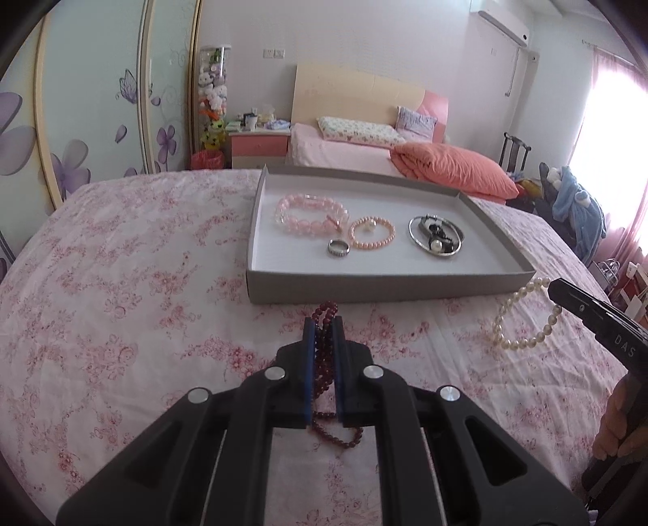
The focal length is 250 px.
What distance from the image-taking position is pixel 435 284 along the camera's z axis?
19.6 cm

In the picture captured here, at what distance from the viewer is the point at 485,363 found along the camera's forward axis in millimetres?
167

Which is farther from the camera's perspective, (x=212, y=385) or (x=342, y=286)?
(x=342, y=286)

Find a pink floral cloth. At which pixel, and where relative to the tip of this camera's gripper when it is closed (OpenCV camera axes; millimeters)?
(121, 283), offset (-184, -17, 42)

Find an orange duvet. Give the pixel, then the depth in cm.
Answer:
(449, 167), 106.4 cm

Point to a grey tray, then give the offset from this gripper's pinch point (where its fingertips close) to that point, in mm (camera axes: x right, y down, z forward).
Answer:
(365, 289), offset (32, -16, 56)

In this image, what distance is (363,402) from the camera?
0.07 metres

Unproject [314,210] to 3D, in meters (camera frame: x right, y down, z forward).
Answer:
(-0.011, -0.065, 0.294)

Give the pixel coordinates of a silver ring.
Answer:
(338, 247)

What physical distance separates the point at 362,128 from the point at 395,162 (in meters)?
0.52

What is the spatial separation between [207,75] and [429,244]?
6.564 ft

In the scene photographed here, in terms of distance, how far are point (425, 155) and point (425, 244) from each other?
3.491 feet

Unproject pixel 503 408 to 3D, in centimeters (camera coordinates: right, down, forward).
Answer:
(14.5, 11.6, 13.4)

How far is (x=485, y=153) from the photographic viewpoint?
7.611 ft

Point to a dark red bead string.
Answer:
(324, 355)

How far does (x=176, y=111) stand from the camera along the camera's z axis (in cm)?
134.1

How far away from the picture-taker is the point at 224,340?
0.520ft

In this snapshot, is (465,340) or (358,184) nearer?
(465,340)

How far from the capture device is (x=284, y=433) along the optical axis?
0.389 feet

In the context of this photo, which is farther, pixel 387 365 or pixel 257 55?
pixel 257 55

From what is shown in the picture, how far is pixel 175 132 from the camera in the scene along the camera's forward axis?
1.42 metres

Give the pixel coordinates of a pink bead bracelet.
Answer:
(309, 210)

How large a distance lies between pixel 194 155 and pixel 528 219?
2.04 m
